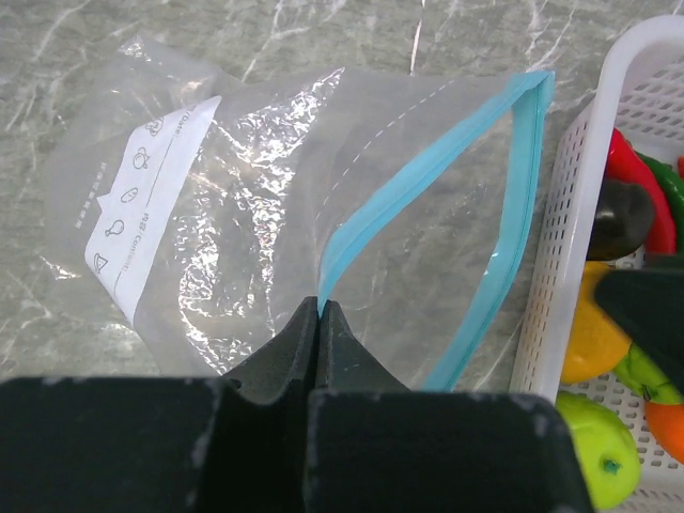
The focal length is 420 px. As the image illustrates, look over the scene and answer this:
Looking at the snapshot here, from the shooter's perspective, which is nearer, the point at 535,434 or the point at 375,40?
the point at 535,434

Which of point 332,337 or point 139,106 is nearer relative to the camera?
point 332,337

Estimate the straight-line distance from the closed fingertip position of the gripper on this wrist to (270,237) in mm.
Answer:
183

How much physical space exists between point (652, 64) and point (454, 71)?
12.9cm

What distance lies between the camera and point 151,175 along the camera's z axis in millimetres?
305

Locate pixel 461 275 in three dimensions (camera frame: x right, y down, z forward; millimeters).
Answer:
(98, 13, 339)

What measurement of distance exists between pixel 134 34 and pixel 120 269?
17.6 centimetres

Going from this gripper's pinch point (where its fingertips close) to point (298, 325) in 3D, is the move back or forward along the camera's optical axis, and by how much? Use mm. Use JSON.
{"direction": "back", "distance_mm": 35}

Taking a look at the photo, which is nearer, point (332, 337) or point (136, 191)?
point (332, 337)

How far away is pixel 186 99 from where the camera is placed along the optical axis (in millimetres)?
307

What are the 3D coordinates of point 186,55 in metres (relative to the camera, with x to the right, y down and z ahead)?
(-0.116, -0.154, 0.312)

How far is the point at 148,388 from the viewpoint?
0.03m

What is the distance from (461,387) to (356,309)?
110 mm

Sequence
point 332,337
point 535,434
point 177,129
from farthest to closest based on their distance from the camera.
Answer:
point 177,129 → point 332,337 → point 535,434

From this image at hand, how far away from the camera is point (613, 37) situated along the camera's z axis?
336mm

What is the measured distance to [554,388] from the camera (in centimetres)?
23.9

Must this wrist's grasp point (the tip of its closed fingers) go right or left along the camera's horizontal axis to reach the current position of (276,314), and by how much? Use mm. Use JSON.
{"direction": "left", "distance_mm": 44}

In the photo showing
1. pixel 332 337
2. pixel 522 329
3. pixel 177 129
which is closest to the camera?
pixel 332 337

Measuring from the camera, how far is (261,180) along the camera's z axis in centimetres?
31.7

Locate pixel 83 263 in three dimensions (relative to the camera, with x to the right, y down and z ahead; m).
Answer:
(-0.196, 0.003, 0.317)

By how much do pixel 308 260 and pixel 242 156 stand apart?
3.65 inches

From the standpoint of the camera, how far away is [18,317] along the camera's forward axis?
1.036 ft

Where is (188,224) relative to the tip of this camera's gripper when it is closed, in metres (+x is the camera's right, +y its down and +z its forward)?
(-0.107, -0.043, 0.161)

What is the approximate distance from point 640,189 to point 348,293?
8.62 inches

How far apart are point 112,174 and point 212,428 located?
0.32 m

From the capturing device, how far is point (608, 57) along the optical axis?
0.755 ft

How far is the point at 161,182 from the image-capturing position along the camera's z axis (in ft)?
1.00
